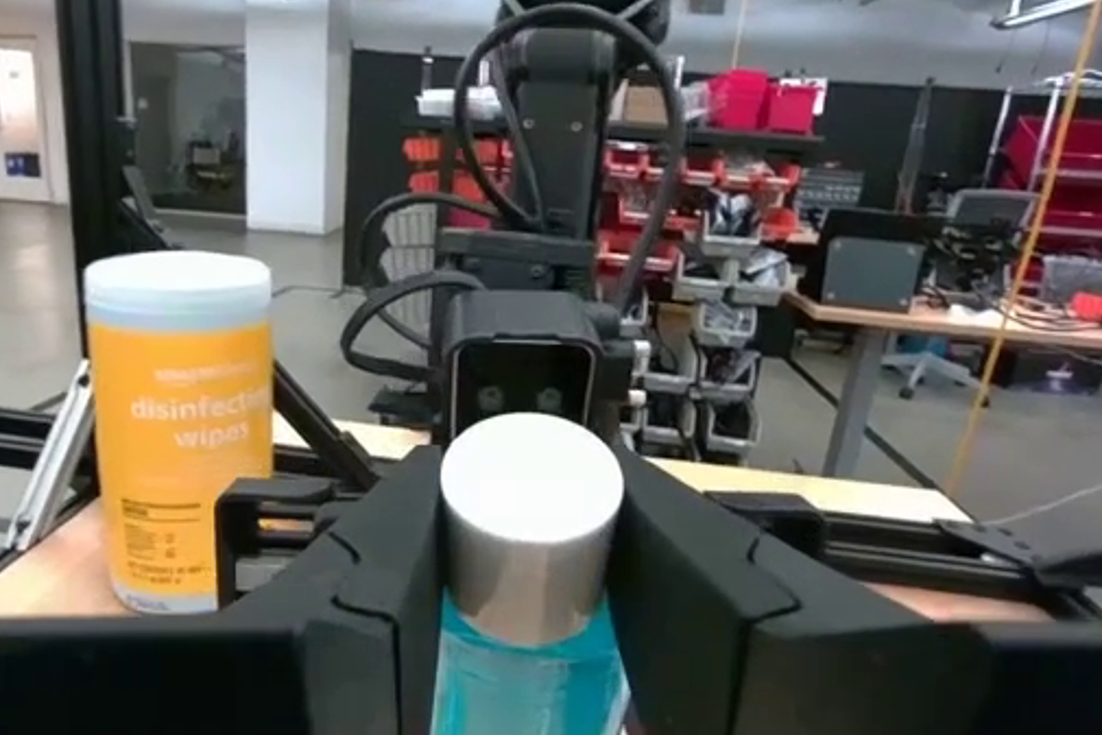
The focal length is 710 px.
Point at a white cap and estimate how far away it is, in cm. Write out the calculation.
Pixel: (529, 470)
Endpoints: (532, 415), (532, 644)
Span in pixels = 644 - 415 = 229 px
Real span ~ 2.8 cm
Distance = focal length * real span / span in pixels = 710 * 2.8 / 229 = 8.7 cm
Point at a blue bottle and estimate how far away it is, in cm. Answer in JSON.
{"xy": [544, 694], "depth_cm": 9.1}
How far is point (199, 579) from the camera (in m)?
0.429
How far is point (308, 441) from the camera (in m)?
0.562
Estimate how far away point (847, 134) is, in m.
3.860
